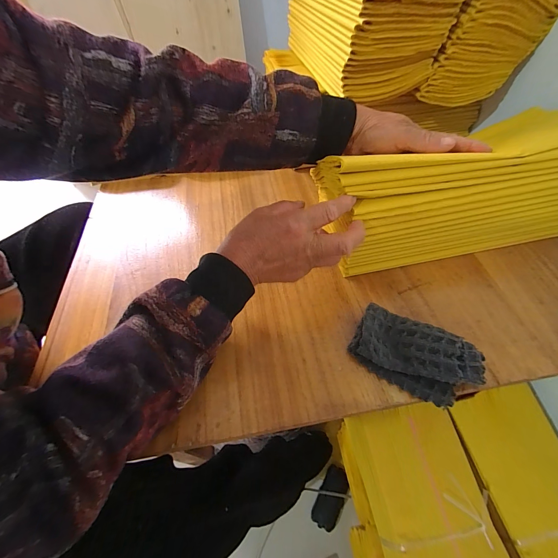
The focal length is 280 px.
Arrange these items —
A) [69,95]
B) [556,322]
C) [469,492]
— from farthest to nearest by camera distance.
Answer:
1. [469,492]
2. [556,322]
3. [69,95]

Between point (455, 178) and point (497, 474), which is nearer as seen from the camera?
point (455, 178)

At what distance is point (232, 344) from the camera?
0.308m

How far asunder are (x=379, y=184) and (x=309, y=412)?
233mm

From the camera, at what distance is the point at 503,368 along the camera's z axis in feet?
0.919

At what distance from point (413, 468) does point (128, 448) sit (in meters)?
0.370

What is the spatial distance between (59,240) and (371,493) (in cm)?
67.2

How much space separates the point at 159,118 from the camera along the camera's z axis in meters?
0.243

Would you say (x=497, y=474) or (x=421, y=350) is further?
(x=497, y=474)

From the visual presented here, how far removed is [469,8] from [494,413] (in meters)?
0.553

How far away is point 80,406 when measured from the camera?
0.661 ft

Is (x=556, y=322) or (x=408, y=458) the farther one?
(x=408, y=458)

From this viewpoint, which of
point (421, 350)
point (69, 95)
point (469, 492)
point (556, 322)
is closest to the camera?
point (69, 95)

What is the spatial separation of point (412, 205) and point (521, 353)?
18.8 centimetres

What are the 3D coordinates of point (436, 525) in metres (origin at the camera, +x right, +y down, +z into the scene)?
(0.195, 0.307, 0.347)

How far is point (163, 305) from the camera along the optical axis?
0.752 ft

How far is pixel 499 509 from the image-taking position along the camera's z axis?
376 mm

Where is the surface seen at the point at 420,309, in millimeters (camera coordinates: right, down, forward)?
(164, 36, 323)

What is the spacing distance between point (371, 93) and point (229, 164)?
23.5cm

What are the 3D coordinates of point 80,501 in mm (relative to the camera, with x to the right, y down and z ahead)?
(-130, 146, 183)

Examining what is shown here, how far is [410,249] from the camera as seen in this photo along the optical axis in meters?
0.341

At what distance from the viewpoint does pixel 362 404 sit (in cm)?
26.6

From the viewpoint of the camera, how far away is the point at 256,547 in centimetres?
56.4
